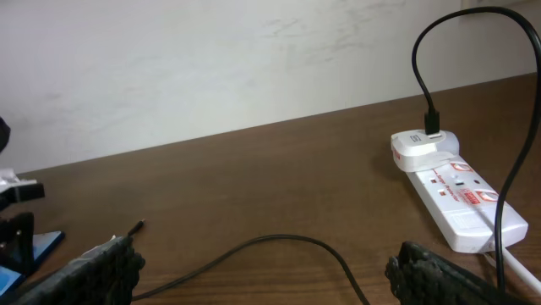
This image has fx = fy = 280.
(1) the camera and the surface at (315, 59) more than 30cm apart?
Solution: yes
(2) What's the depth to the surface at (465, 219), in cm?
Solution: 25.9cm from the camera.
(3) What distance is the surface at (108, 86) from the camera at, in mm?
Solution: About 616mm from the camera.
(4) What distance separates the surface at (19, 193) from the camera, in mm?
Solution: I'd estimate 390mm.
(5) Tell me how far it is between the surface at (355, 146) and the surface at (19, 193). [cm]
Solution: Somewhere around 51.4cm.
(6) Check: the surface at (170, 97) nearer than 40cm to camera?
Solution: no
